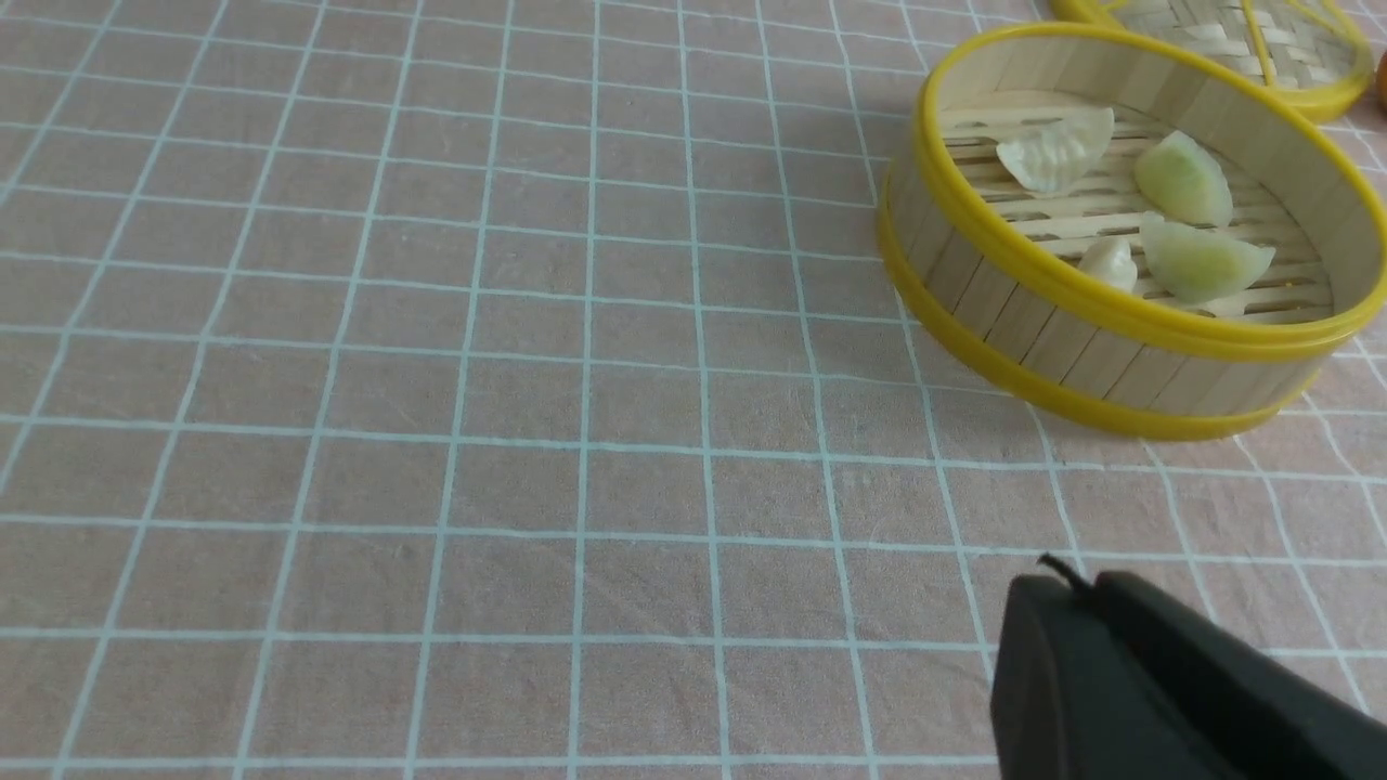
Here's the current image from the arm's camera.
- I want the one farther from the camera, the basket or the dumplings.
- I think the dumplings.
- What is the true length of one of the dumplings, not its size in pixels? Roughly is fine.
- I'd guess 5 cm.
